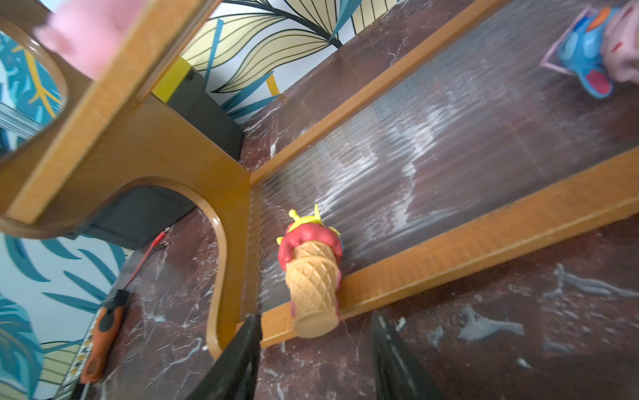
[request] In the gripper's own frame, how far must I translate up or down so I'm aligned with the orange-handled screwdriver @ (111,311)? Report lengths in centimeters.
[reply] down 22.4 cm
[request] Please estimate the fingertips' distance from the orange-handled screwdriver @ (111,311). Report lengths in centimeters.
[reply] 43.1 cm
